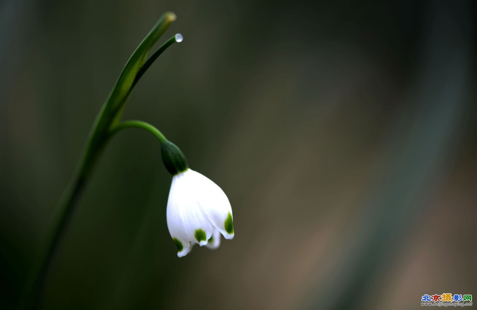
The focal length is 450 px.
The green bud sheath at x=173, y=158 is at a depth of 9.9 cm.
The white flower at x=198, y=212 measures 1.4 cm across.
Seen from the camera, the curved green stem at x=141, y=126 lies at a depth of 9.8 cm.
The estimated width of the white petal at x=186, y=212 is 0.7 cm.
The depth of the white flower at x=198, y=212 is 9.6 cm.
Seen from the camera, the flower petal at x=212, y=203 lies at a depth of 9.6 cm.
